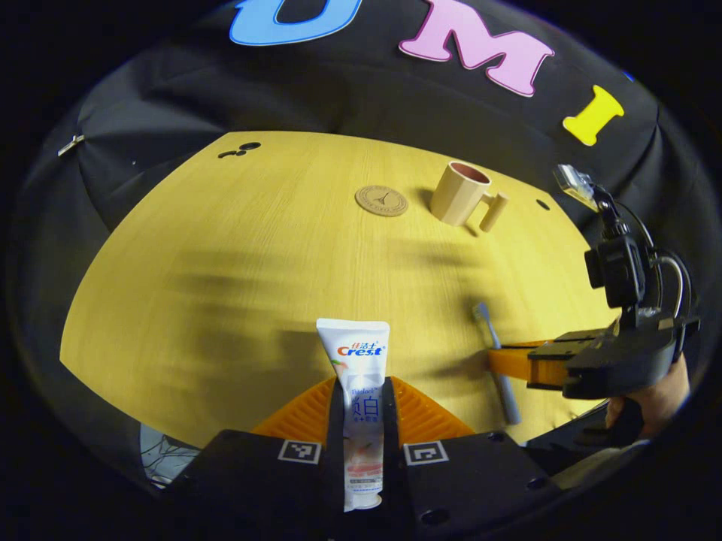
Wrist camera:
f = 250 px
[request] Find the depth of point (496, 361).
[reply] 208 millimetres.
[request] Guess how far the desktop @ (247, 248) is from the lens.
[reply] 266 millimetres.
[request] Looking at this photo, what's the depth of point (366, 191)?
[reply] 384 millimetres.
[request] What's the camera's distance to the toothbrush @ (508, 397)?
[reply] 192 millimetres.
